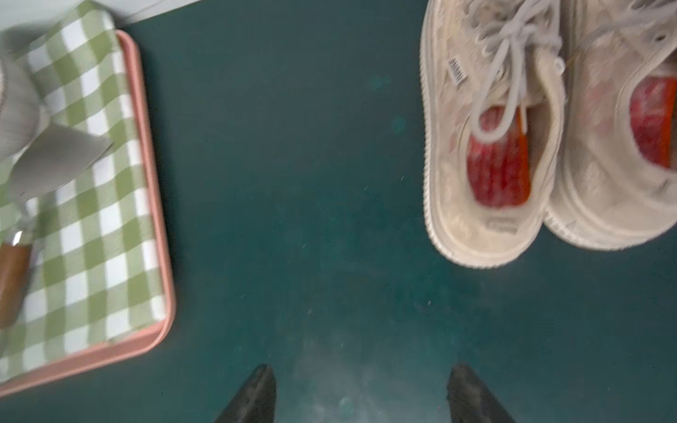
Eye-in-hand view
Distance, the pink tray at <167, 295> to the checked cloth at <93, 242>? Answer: Looks like 10.1 cm.
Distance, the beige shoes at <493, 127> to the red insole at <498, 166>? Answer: Looks like 2.1 cm.
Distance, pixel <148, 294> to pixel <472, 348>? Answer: Looks like 27.5 cm.
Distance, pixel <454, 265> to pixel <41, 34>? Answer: Looks like 49.4 cm.
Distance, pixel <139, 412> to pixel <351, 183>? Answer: Looks like 27.0 cm.
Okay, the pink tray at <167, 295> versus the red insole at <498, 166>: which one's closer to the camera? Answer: The red insole, I think.
